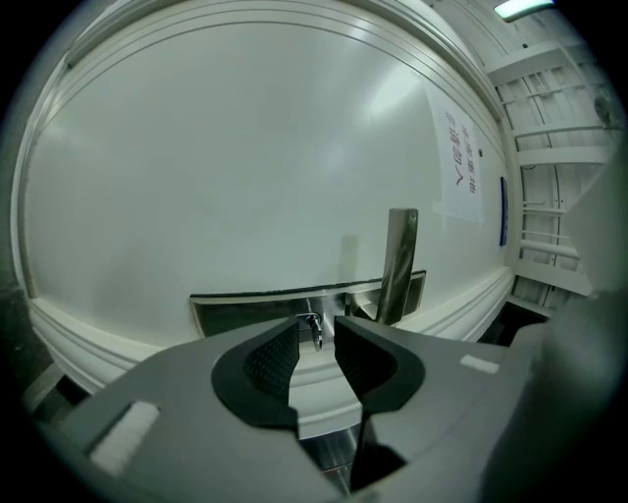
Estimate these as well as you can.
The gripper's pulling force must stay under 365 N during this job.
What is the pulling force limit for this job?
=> 365 N
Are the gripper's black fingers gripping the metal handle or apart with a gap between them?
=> The fingers are apart with a gap between them and are not gripping the handle.
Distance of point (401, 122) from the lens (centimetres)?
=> Roughly 16.2 cm from the viewpoint.
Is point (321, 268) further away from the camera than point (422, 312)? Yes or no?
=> no
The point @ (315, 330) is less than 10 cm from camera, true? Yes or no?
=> no
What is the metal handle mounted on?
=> It is mounted on a large, smooth white panel that looks like a door.
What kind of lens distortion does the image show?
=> Strong fisheye curving with dark corners
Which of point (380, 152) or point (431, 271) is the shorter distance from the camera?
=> The closer one is point (380, 152).
